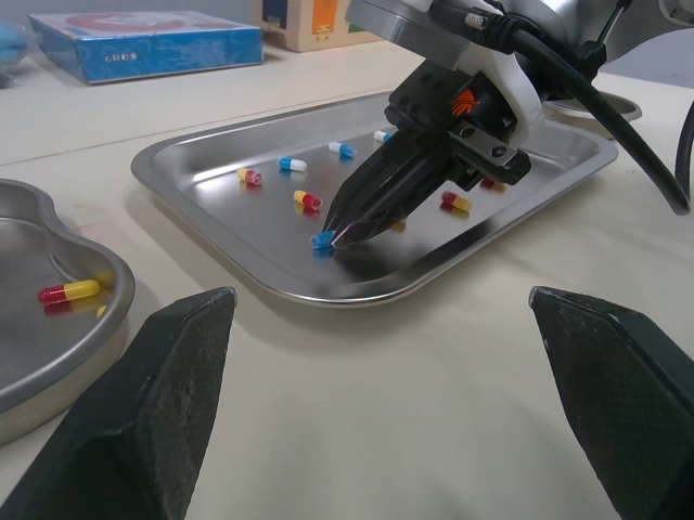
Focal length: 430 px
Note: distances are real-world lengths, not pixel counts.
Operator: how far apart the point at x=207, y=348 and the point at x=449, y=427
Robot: Around 3.9 inches, point to point.
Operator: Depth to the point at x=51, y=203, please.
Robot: Depth: 8.3 inches.
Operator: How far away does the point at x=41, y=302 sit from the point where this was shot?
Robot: Close to 7.2 inches.
